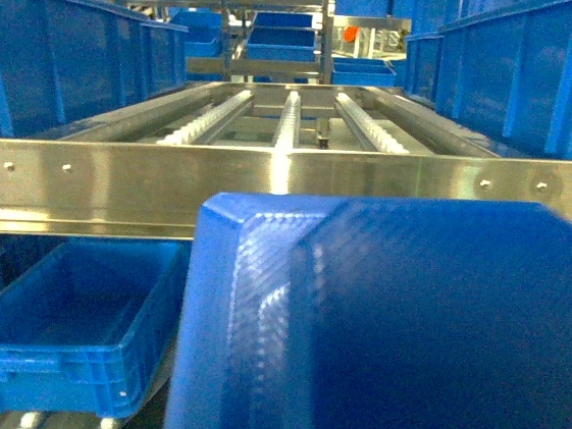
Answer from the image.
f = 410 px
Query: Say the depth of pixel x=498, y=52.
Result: about 20.7 inches
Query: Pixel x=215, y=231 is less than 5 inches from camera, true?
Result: yes
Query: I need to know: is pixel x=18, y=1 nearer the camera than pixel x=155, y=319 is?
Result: yes
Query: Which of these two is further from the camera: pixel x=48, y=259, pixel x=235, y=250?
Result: pixel x=48, y=259
